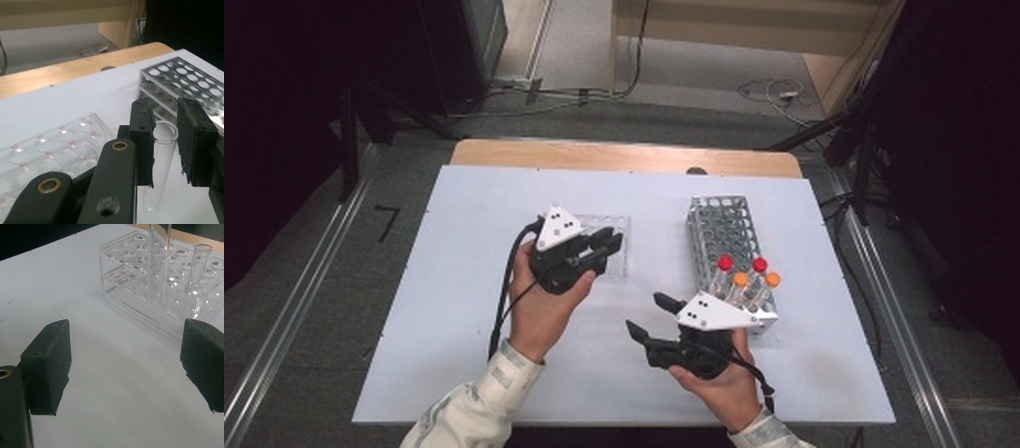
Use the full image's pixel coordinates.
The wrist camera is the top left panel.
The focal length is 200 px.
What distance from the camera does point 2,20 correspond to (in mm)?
1324

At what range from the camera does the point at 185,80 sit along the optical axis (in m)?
0.319

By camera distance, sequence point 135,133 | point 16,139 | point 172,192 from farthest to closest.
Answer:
point 16,139
point 172,192
point 135,133

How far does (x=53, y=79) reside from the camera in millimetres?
457

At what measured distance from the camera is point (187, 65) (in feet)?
1.168

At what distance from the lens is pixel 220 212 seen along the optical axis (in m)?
0.066

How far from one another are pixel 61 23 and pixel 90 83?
4.210 ft

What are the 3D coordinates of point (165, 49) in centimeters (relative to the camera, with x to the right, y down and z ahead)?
(16.6, -19.3, 61.0)

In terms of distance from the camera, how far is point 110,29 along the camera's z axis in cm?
206.3

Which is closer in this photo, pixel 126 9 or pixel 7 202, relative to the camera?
pixel 7 202

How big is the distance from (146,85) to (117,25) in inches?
69.12

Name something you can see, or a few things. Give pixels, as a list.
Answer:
- clear glass test tube [160,163]

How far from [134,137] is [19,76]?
1.422 ft

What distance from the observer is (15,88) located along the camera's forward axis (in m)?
0.428

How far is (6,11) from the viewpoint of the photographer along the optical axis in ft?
4.298

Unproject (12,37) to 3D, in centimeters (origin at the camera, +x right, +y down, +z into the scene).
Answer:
(-92.5, -70.2, 206.6)

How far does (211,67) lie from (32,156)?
1.593 feet

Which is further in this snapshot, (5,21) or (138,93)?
(5,21)
